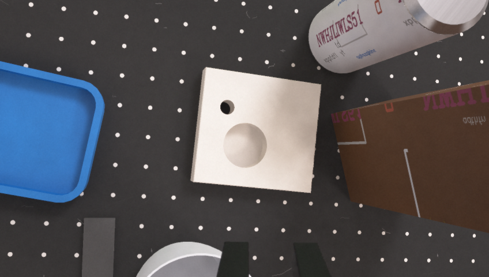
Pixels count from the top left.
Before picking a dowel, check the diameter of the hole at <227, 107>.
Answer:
10 millimeters
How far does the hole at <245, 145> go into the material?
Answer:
12 millimeters
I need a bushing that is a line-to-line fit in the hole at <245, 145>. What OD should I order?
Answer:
32 millimeters
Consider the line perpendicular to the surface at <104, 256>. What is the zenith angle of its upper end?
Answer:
0°
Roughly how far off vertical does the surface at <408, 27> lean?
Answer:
0°
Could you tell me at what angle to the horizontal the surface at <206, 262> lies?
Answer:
0°
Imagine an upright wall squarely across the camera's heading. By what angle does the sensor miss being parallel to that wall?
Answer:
77°
